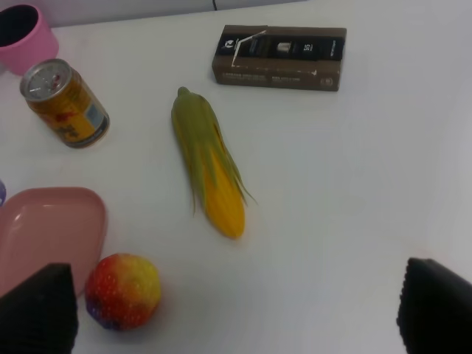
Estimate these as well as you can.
How far are the gripper fingertips from the rainbow ball?
Answer:
26.5 cm
